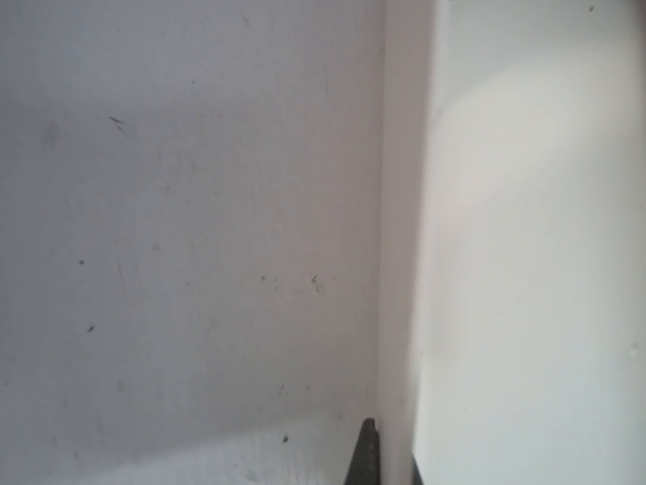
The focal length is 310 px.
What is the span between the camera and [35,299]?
0.339 ft

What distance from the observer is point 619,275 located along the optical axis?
0.106 m

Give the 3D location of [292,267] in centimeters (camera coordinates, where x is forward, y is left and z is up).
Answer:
(11.2, 1.0, -0.9)

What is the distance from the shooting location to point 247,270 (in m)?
0.110

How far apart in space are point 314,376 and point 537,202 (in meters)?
0.099

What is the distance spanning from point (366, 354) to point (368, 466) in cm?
4.6

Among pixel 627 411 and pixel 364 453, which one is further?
pixel 627 411

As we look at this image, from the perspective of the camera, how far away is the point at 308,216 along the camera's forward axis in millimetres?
112

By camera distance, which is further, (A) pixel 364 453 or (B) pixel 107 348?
(B) pixel 107 348

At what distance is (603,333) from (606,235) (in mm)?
36

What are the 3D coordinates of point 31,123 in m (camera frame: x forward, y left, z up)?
(0.102, 0.087, 0.034)

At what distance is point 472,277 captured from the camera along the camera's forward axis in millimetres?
104

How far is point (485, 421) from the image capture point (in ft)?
0.354

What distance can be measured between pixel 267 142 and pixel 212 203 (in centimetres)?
2.7

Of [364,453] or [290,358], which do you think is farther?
[290,358]

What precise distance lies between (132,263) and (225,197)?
0.116ft

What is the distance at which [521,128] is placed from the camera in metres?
0.098

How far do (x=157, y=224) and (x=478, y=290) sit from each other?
0.112 metres

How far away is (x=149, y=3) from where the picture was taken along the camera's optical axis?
0.105m

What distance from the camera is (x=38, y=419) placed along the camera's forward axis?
0.341 feet

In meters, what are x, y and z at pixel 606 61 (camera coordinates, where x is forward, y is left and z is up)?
(0.099, -0.102, 0.061)
